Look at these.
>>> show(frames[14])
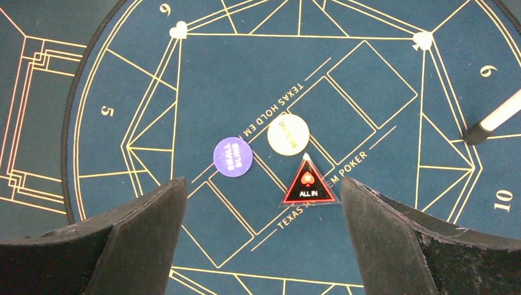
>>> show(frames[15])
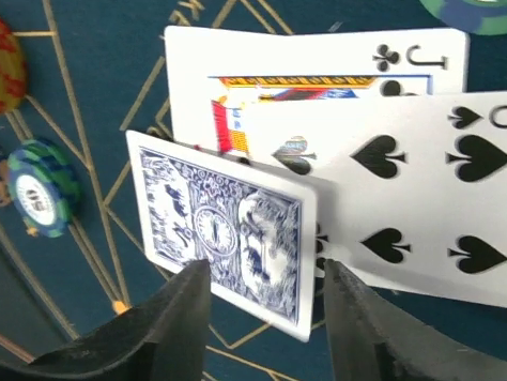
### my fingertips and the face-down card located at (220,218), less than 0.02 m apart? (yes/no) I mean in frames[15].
No

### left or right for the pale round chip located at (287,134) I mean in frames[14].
Right

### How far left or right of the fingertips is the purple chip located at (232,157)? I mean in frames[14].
0.037 m left

